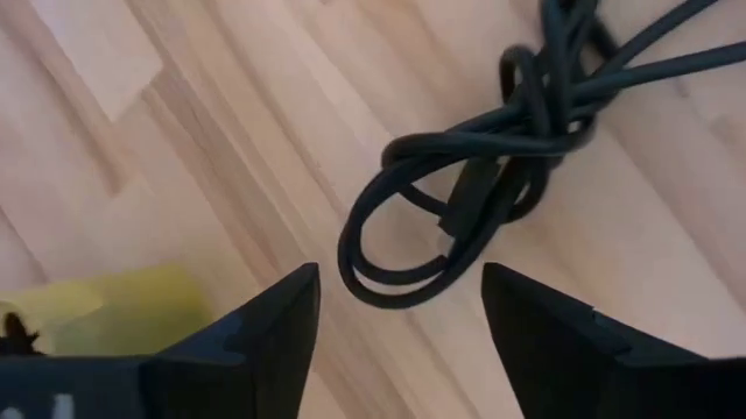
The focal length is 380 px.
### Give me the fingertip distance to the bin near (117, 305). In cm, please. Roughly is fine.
11 centimeters

